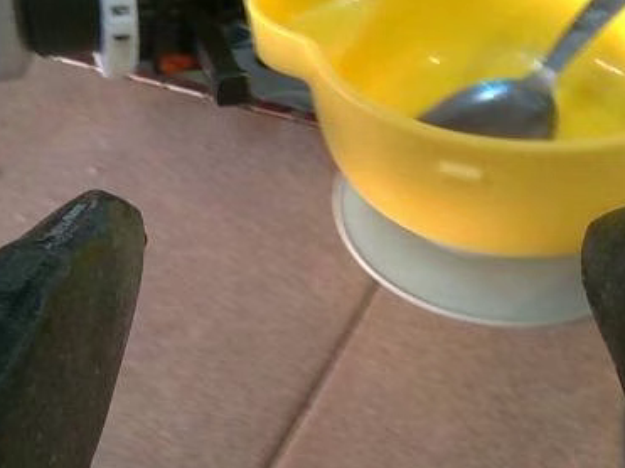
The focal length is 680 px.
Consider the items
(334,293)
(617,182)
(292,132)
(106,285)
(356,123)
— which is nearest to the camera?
(106,285)

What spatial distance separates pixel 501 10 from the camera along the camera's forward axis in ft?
0.68

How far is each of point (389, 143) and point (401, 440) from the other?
0.230ft

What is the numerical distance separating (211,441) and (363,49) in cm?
12.0

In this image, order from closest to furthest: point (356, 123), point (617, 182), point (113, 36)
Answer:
point (617, 182), point (356, 123), point (113, 36)

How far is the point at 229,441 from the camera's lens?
0.17 metres

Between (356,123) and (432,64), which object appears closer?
(356,123)

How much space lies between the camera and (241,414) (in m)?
0.17

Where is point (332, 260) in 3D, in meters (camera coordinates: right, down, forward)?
(0.006, 0.008, 0.204)

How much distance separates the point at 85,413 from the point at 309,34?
14.3 cm

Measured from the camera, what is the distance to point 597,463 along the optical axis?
0.512 feet

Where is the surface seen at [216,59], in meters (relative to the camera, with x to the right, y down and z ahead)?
(-0.031, -0.056, 0.216)

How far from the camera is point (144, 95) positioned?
0.27 meters

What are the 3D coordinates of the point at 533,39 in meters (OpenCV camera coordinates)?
(0.068, -0.060, 0.205)

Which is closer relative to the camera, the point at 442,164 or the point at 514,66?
the point at 442,164

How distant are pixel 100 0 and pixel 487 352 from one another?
157 millimetres

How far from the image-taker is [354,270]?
0.20 metres

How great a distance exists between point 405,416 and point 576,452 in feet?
0.13

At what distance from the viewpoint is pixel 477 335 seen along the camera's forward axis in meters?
0.18

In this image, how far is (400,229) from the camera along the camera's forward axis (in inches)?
7.80

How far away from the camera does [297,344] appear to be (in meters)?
0.18

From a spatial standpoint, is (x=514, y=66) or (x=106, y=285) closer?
(x=106, y=285)

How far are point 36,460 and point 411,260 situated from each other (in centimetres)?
13.9
